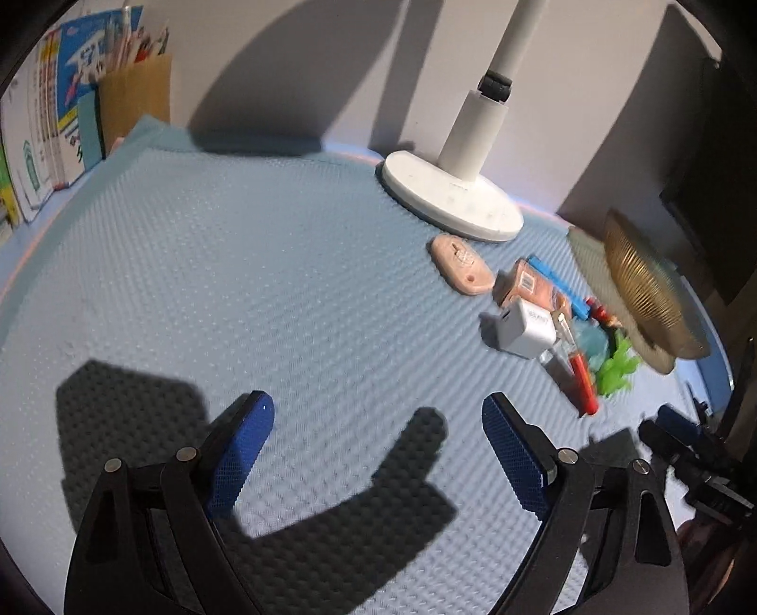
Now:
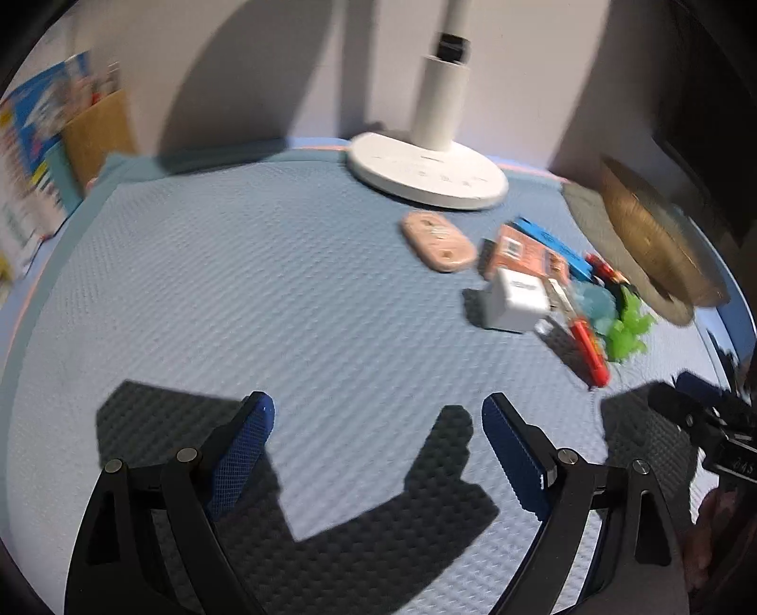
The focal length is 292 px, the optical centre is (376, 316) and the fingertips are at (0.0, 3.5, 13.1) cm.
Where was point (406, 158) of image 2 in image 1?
[437, 182]
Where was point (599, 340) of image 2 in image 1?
[591, 374]
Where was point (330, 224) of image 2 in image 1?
[360, 233]
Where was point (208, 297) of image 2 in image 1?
[225, 281]
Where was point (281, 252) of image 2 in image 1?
[309, 251]
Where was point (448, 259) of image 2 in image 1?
[471, 283]
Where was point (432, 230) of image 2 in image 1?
[458, 254]
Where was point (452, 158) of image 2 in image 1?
[477, 190]
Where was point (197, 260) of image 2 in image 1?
[217, 244]
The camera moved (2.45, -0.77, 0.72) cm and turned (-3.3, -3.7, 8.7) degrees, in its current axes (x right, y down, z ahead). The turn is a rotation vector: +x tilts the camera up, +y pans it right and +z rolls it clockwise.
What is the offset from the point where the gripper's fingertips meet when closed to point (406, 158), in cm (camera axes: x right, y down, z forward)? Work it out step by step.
Match in image 1: (437, 182)
Lens distortion: noticeable, but triangulation still works here
Corrected for the turn = (437, 182) rotated by (3.3, 3.7, -8.7) degrees = (436, 149)
Shift in x = 436 - 406 = 30 px
Pixels from centre = 436 - 376 = 60 px
Depth = (focal length * move right - pixels from centre * move ahead) / shift = (292 * 2.45 - 60 * 0.72) / 30 = (715.4 - 43.2) / 30 = 672.2 / 30 = 22.4 cm
Right of the camera ≈ 2.6 cm
Down from the camera ≈ -13.6 cm
From the fingertips = (right, down, depth) - fingertips = (2.6, -13.6, 22.4) - (0.0, 3.5, 13.1) = (2.6, -17.1, 9.3) cm
If I closed now, would that point be between the fingertips? no
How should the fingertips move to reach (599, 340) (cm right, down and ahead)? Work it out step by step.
Match in image 1: (591, 374)
Lens distortion: too large to triangulate
Depth by eye ≈ 15.8 cm
Right of the camera ≈ 15.4 cm
Down from the camera ≈ 1.6 cm
From the fingertips = (right, down, depth) - fingertips = (15.4, 1.6, 15.8) - (0.0, 3.5, 13.1) = (15.4, -1.9, 2.7) cm
If I closed now, would that point be between the fingertips? no
